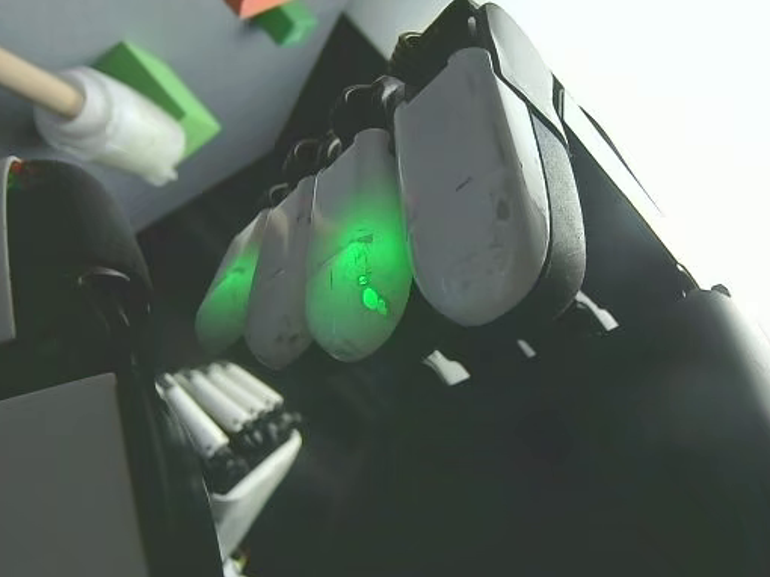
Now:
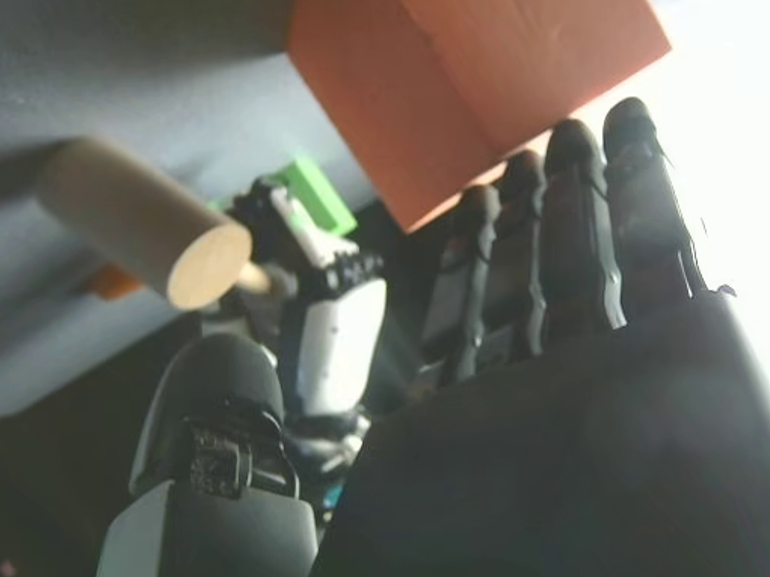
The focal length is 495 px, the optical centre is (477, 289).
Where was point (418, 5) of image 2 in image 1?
out of view
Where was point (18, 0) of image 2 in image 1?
out of view
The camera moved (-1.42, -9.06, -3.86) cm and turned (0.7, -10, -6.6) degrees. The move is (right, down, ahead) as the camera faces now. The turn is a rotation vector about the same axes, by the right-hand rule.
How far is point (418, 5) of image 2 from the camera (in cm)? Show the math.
Same point in image 1: out of view, so can't triangulate
Estimated depth ≈ 16.6 cm
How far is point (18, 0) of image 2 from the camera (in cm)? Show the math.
Same point in image 1: out of view, so can't triangulate
Estimated depth ≈ 12.9 cm
